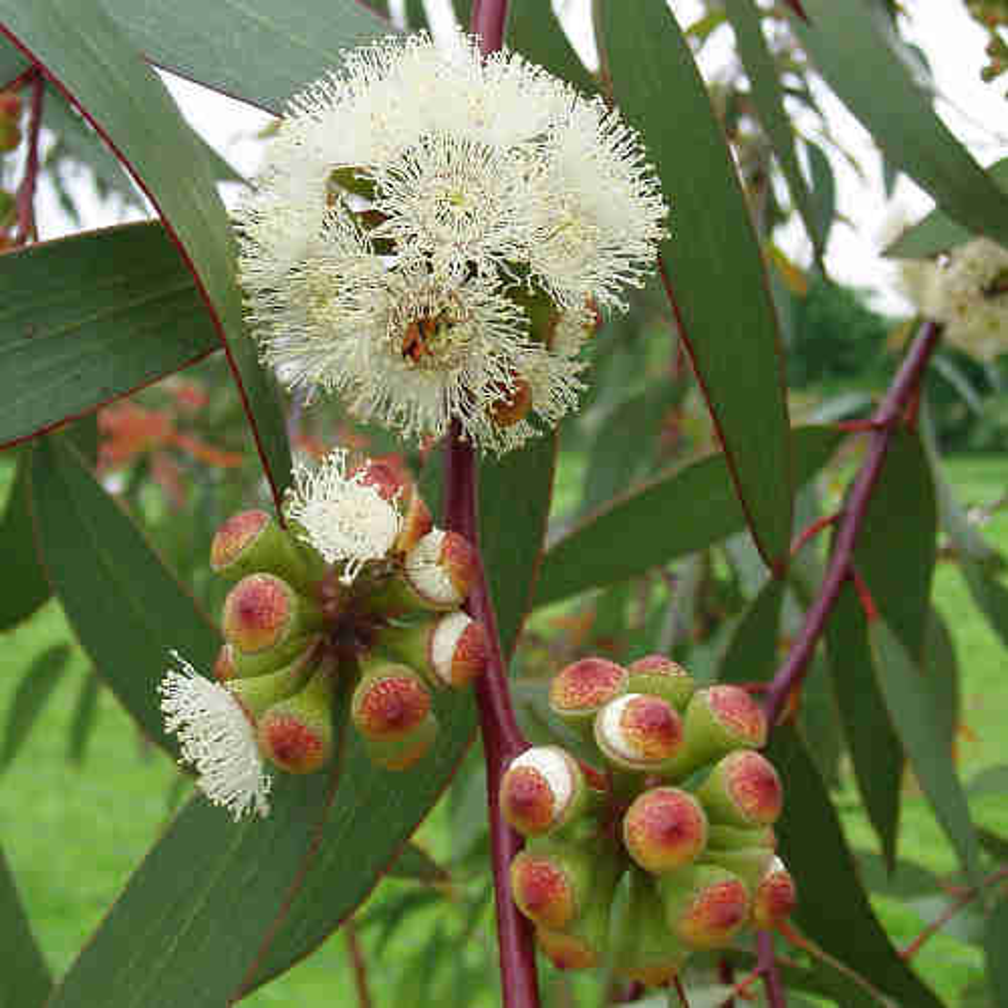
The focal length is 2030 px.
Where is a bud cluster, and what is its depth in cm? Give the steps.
Position in the image: (335, 621)
Opposite edges: (214, 799), (420, 500)
Apparent span = √((420 - 214)² + (799 - 500)²) = 363 px
Physical span ≈ 3.0 cm
Distance from the camera = focal length · physical span / apparent span = 2030 · 3.0 / 363 = 16.8 cm
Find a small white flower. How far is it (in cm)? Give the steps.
Position in the image: (214, 740)
Opposite edges: (172, 652), (261, 815)
Apparent span = √((261 - 172)² + (815 - 652)²) = 186 px
Physical span ≈ 1.6 cm
Distance from the camera = focal length · physical span / apparent span = 2030 · 1.6 / 186 = 17.5 cm
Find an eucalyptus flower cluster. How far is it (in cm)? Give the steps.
Position in the image: (444, 236)
Opposite edges: (255, 325), (642, 152)
Apparent span = √((642 - 255)² + (325 - 152)²) = 424 px
Physical span ≈ 3.7 cm
Distance from the camera = focal length · physical span / apparent span = 2030 · 3.7 / 424 = 17.7 cm
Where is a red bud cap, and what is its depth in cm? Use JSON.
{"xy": [638, 732], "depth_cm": 15.9}
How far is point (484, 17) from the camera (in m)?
0.195
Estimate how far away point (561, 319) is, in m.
0.184
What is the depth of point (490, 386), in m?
0.183
